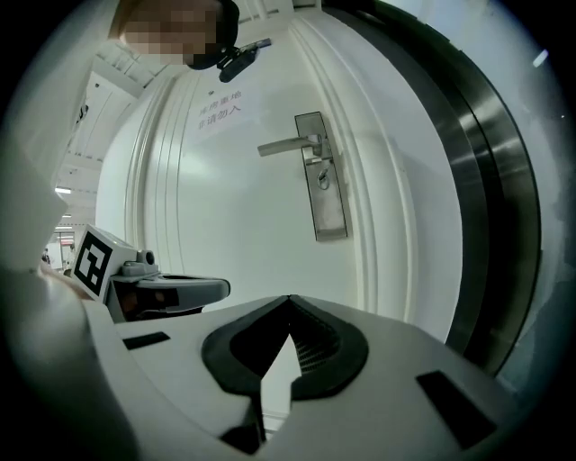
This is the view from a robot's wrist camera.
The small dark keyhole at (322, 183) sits 28.4 cm from the camera.
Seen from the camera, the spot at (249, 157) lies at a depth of 33.2 cm.
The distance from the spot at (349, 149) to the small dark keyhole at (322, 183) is 9.3 cm.
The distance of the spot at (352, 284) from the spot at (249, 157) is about 40.5 cm.
